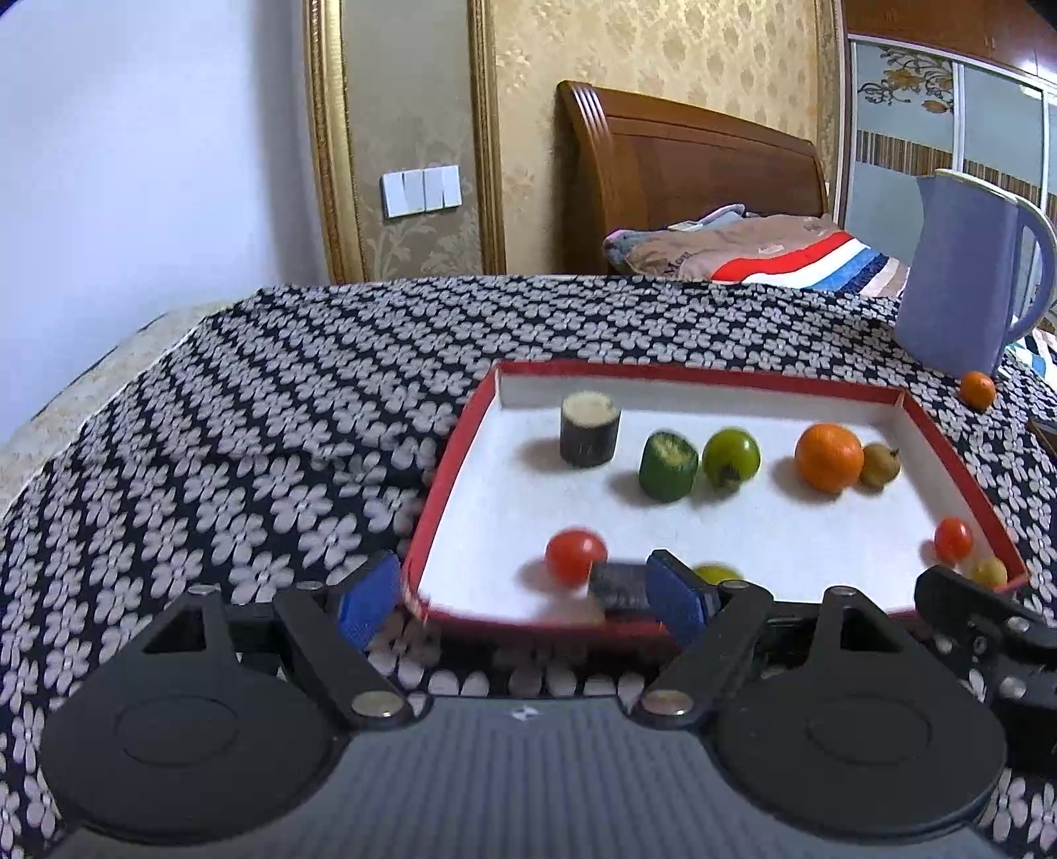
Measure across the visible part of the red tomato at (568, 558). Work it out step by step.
Actual size ≈ 2.6 cm
Edges: (554, 576), (592, 532)
Apparent size = √((592 - 554)² + (576 - 532)²) = 58 px
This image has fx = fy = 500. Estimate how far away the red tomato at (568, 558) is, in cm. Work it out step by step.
Depth = focal length · actual size / apparent size = 500 · 2.6 / 58 = 22.4 cm
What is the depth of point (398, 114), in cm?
79.1
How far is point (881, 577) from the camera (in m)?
0.205
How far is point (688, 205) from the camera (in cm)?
132.3
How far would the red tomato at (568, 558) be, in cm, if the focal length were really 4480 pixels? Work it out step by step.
Depth = focal length · actual size / apparent size = 4480 · 2.6 / 58 = 200.8 cm
